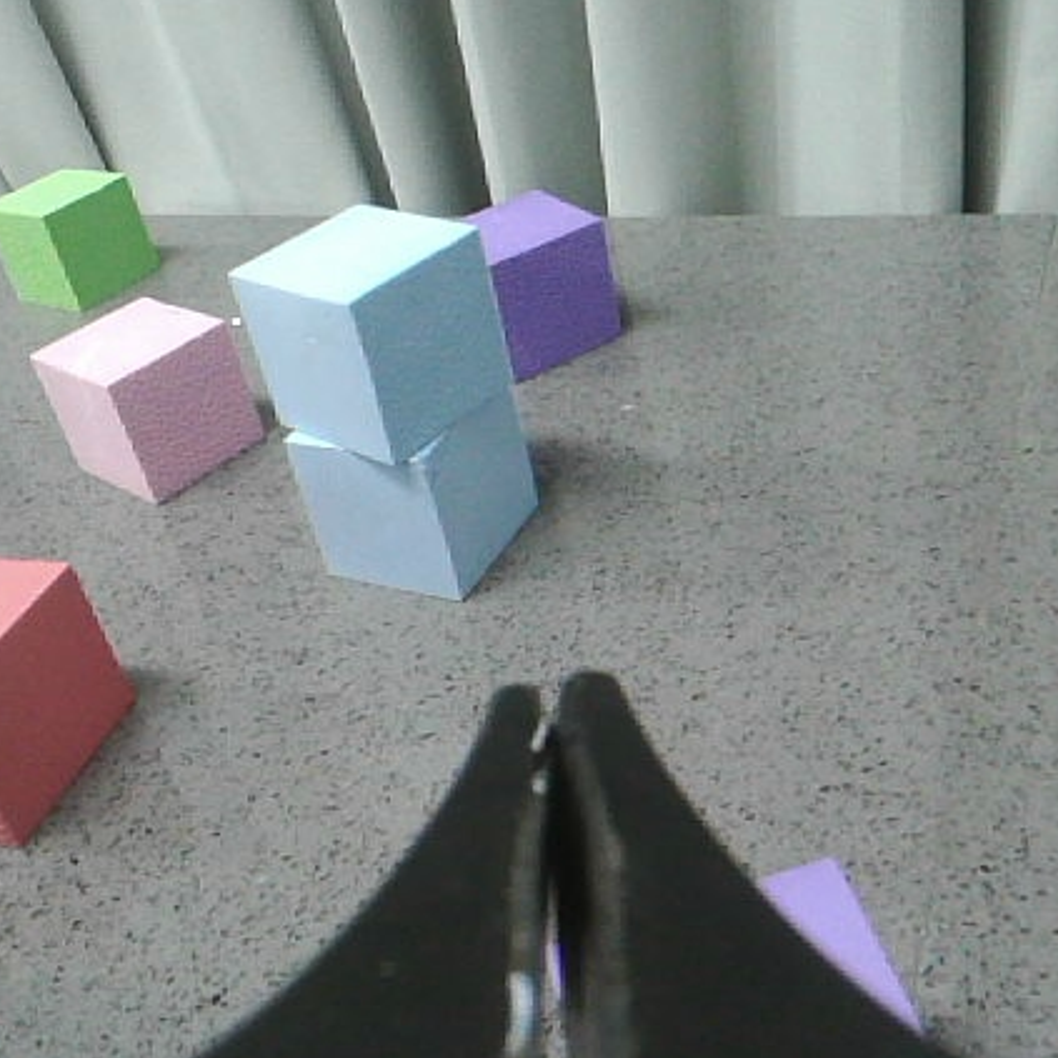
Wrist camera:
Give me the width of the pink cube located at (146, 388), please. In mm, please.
About 84 mm.

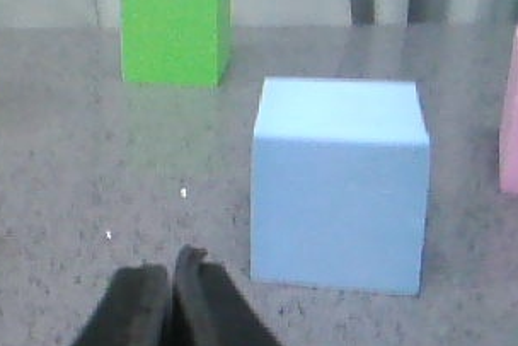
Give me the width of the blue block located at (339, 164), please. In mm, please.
About 61 mm.

